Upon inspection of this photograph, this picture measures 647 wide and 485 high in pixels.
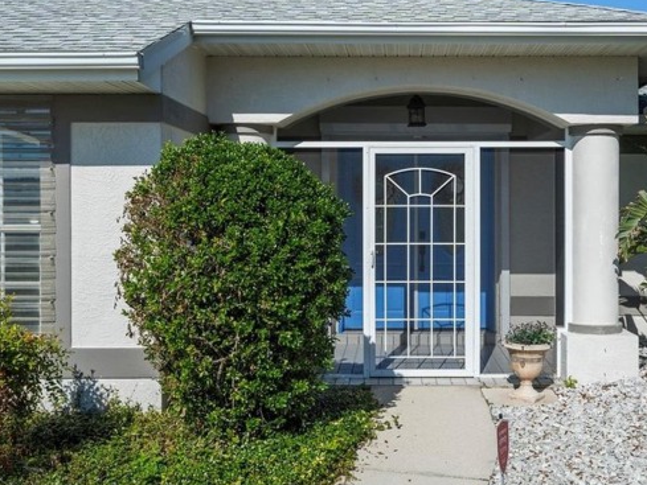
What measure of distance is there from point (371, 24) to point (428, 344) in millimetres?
3891

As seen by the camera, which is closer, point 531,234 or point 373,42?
point 373,42

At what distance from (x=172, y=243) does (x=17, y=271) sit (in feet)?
6.90

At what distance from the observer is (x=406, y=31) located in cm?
659

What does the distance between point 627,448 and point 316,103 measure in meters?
4.54

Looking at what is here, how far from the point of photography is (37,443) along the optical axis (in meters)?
5.95

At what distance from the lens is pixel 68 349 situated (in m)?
6.68

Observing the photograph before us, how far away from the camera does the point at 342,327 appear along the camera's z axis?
396 inches

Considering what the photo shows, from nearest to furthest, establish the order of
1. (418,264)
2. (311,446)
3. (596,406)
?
1. (311,446)
2. (596,406)
3. (418,264)

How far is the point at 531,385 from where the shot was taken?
276 inches

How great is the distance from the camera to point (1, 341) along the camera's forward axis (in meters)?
5.13

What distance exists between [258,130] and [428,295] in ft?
9.14

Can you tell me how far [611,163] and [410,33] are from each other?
2.65m

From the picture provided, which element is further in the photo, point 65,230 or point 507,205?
point 507,205

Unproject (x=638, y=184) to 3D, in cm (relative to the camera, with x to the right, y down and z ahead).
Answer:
(433, -80, 918)

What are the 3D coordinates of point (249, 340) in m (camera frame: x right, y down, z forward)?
(-0.56, 0.75, 5.47)

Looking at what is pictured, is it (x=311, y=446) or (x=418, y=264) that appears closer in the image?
(x=311, y=446)

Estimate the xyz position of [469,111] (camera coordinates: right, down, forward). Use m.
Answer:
(2.05, -1.85, 9.57)

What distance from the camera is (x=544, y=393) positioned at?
709 centimetres

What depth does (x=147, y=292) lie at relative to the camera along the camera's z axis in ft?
18.1

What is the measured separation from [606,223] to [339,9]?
3.77m

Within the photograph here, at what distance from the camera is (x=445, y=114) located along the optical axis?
957 centimetres

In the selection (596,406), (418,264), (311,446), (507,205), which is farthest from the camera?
(507,205)
